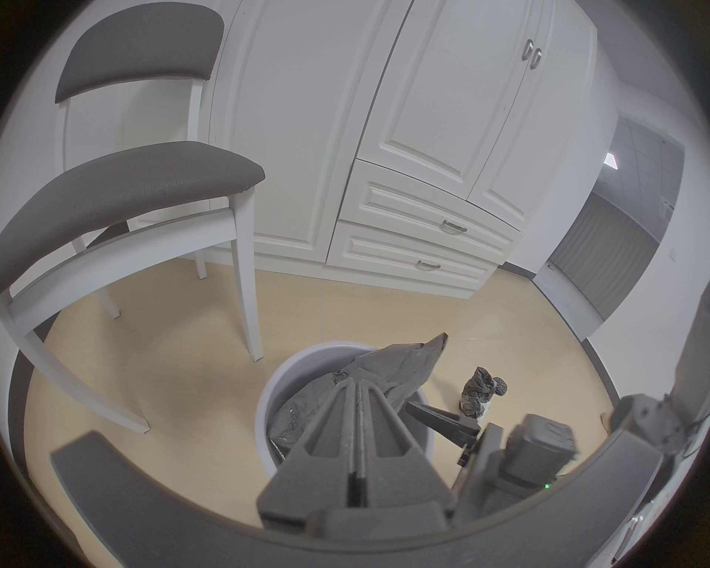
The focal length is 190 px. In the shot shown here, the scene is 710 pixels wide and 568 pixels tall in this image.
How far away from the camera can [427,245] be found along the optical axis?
0.67 meters

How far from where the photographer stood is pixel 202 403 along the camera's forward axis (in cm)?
31.2

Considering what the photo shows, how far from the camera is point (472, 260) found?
75.1 centimetres

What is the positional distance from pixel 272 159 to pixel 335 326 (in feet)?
1.70

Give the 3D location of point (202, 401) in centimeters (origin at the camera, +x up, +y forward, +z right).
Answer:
(-26.2, 31.5, -34.1)

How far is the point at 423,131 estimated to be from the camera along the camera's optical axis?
1.368 feet

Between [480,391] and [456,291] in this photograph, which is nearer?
[480,391]

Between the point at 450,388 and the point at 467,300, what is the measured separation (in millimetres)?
580

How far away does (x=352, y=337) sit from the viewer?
0.59m

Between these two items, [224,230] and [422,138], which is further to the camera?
[422,138]

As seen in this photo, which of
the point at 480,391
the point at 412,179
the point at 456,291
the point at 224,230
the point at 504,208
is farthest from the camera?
the point at 456,291

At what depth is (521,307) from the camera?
115.1cm

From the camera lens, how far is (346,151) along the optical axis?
441 millimetres

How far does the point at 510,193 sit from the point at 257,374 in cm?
101.0

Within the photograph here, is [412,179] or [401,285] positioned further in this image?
[401,285]

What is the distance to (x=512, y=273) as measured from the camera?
167.0cm

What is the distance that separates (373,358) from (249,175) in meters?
0.25

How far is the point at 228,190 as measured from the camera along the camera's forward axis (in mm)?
157

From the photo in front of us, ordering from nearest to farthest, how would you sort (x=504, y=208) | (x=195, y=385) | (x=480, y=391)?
(x=195, y=385), (x=480, y=391), (x=504, y=208)

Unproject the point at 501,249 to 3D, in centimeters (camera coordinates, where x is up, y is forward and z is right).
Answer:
(15.4, 72.2, 65.6)

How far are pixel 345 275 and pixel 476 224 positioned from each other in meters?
0.54

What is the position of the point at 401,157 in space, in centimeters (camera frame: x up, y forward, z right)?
(34.8, 46.2, 12.7)

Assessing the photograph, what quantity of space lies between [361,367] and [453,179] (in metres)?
0.60
